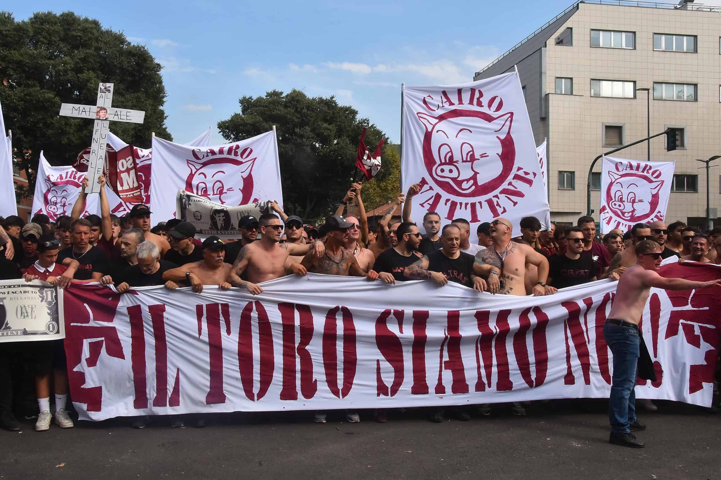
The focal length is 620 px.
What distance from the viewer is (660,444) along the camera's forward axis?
4746mm

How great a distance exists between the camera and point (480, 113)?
7051 millimetres

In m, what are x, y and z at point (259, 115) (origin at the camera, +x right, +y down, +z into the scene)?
(-5.30, -6.56, 32.50)

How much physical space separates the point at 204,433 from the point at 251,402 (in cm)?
49

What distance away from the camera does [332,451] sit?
4.56 metres

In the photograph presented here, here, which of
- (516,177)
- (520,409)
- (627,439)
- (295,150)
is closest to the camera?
(627,439)

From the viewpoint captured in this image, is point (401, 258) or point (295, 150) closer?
point (401, 258)

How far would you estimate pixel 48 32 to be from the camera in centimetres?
2347

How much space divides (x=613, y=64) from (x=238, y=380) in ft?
125

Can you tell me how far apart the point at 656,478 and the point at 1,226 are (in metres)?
6.51

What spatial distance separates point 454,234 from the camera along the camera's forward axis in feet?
18.0

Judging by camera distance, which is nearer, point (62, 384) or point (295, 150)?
point (62, 384)

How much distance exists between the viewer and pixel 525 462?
4.35m

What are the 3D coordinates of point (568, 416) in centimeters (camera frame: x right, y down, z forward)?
(187, 158, 555)

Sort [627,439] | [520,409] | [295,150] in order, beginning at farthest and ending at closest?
1. [295,150]
2. [520,409]
3. [627,439]

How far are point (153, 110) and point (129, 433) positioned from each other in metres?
22.5

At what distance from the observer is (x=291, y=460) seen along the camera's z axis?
14.4ft

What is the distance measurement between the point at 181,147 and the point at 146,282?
4162 mm

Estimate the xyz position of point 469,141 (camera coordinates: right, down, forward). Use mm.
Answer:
(1227, -1115, 6973)

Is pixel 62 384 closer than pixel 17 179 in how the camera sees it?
Yes

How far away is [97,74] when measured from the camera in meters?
23.9

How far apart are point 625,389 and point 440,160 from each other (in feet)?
10.5

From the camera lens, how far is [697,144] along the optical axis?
3759 cm
